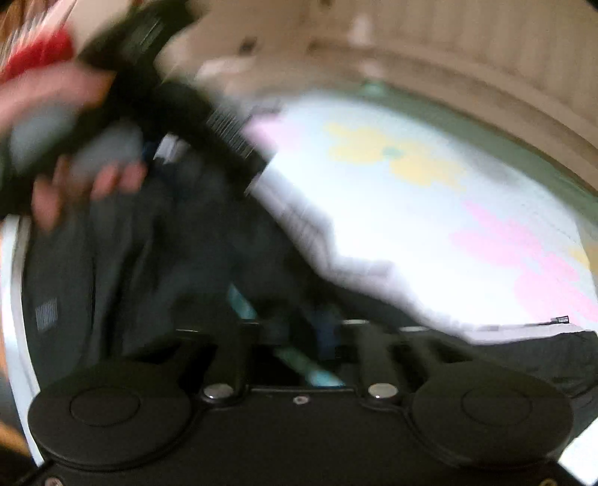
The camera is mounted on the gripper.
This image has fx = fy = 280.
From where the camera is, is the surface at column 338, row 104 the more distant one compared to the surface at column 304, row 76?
no
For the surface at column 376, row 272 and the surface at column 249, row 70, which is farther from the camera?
surface at column 249, row 70
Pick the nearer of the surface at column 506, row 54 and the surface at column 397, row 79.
surface at column 506, row 54
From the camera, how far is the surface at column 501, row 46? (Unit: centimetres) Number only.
64.4
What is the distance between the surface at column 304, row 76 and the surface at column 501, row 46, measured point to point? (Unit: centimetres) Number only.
79.7
